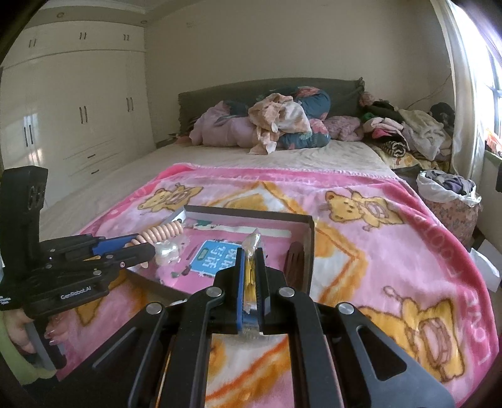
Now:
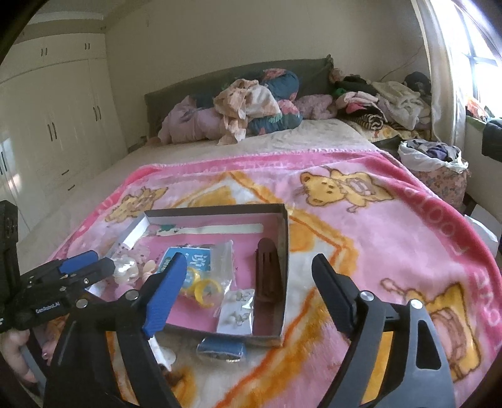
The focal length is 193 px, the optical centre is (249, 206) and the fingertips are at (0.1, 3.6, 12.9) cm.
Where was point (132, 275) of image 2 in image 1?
[172, 258]
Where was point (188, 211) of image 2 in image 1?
[224, 211]
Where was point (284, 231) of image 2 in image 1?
[309, 238]
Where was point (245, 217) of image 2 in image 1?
[277, 223]
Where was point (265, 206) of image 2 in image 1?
[295, 216]
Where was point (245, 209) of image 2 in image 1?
[277, 216]
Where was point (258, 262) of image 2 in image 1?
[287, 260]
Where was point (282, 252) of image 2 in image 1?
[306, 255]
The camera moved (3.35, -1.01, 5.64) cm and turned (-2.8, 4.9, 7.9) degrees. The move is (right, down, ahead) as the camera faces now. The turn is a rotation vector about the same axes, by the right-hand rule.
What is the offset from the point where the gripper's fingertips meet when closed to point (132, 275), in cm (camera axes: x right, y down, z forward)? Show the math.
Same point in image 1: (172, 258)
Lens distortion: too large to triangulate
Estimated depth ≈ 22.9 cm
Right of the camera ≈ -17.0 cm
Down from the camera ≈ 10.0 cm
From the fingertips = (right, down, depth) - fingertips = (-17.0, 10.0, 22.9) - (0.1, 3.6, 12.9) = (-17.1, 6.4, 10.0) cm
If I closed now, would that point be between the fingertips? no
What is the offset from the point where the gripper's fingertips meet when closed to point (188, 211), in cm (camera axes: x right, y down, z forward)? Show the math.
Same point in image 1: (224, 211)
Lens distortion: too large to triangulate
Estimated depth ≈ 36.5 cm
Right of the camera ≈ -12.0 cm
Down from the camera ≈ 1.0 cm
From the fingertips = (right, down, depth) - fingertips = (-12.0, 1.0, 36.5) - (0.1, 3.6, 12.9) = (-12.1, -2.6, 23.6) cm
If I closed now, would that point be between the fingertips? no
